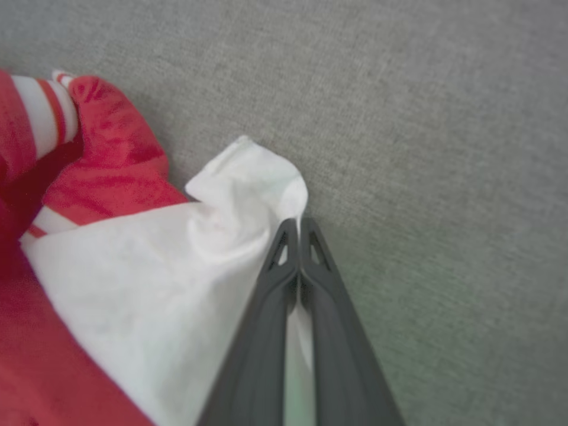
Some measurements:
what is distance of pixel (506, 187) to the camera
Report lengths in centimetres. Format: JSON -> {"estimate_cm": 10.0}
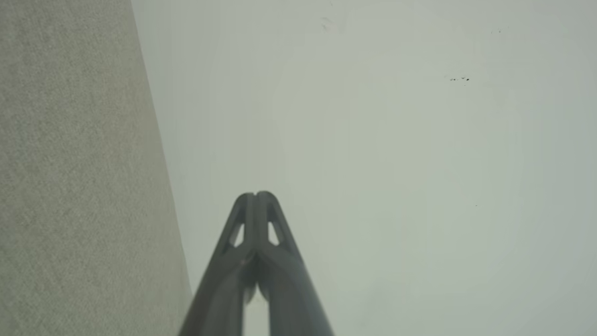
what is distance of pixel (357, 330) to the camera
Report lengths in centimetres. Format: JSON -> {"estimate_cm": 97.5}
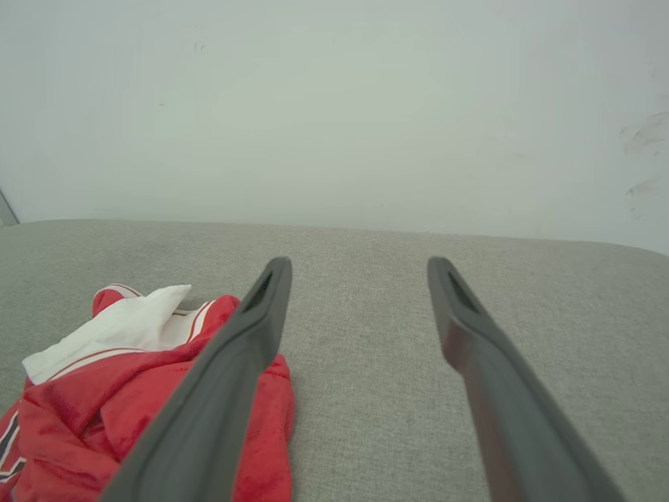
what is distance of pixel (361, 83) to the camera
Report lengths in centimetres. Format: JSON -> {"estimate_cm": 53.9}
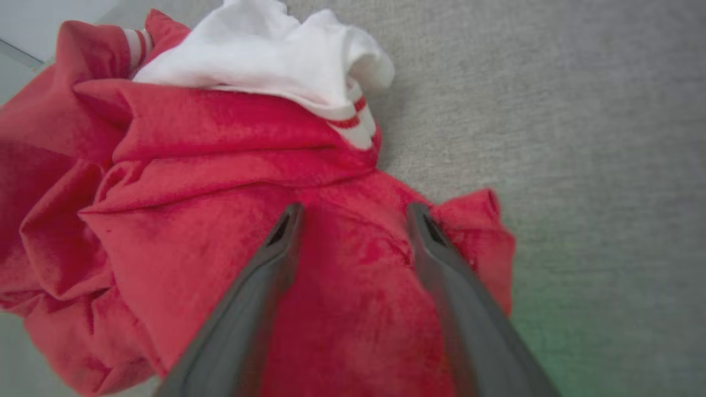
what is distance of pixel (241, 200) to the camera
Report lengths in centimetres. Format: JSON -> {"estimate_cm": 10.3}
